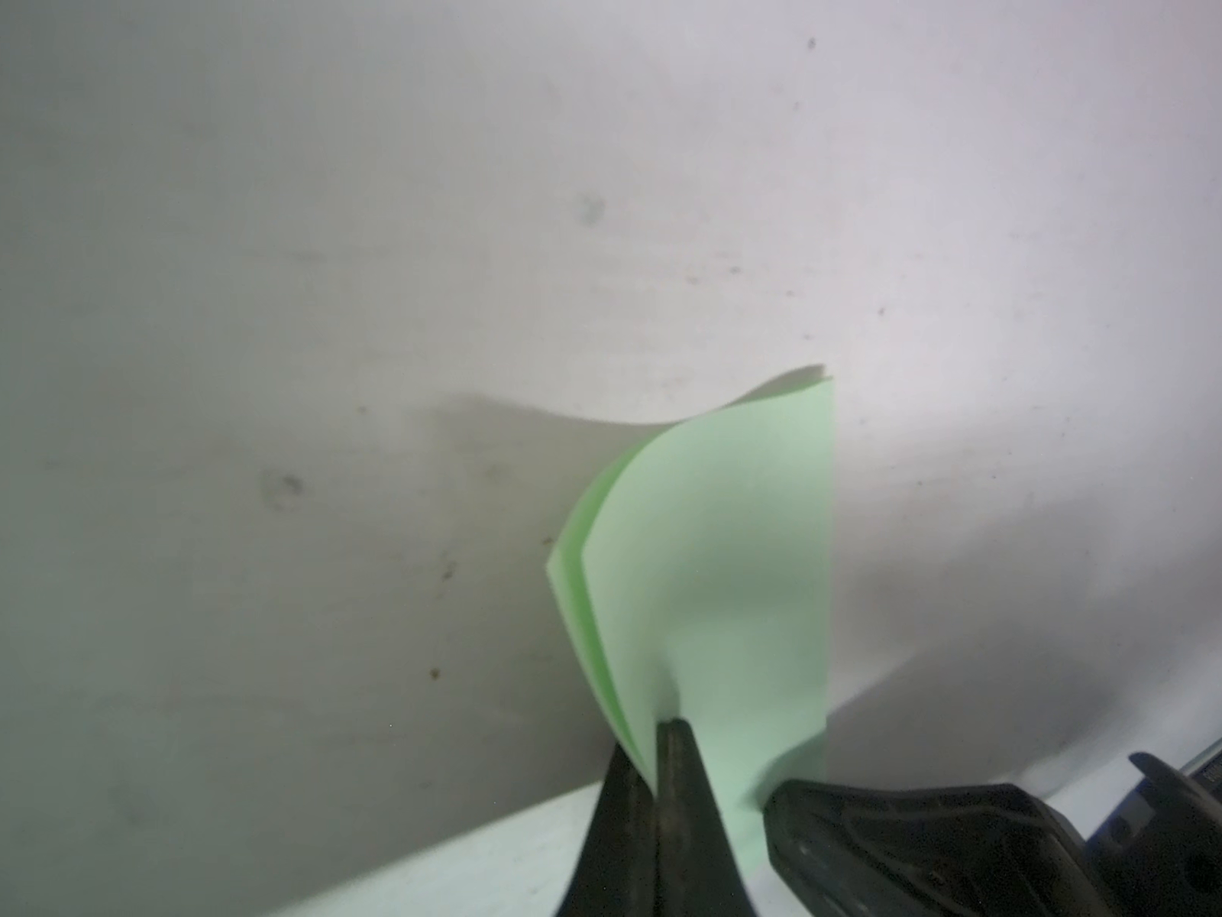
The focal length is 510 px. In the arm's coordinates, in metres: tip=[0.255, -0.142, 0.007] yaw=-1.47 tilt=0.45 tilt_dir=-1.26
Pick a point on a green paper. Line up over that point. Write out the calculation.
Green paper: pixel (723, 571)
Spot straight below the gripper: (655, 727)
Gap right in the image ≈ 0.013 m
Gap up in the image ≈ 0.031 m
Image right, in the arm's axes = (cos(yaw), sin(yaw)) = (cos(-1.47), sin(-1.47)) = (0.101, -0.995)
Image up, in the arm's axes = (-sin(yaw), cos(yaw)) = (0.995, 0.101)
Move = gap right × image right + gap up × image up = 0.013 × (0.101, -0.995) + 0.031 × (0.995, 0.101) = (0.032, -0.010) m
New position = tip + move = (0.255, -0.142) + (0.032, -0.010) = (0.287, -0.152) m
Length of the move = √(0.032² + (-0.010)²) = 0.034 m
Already lined up (within 0.02 m)? 0.034 ≥ 0.02, so no
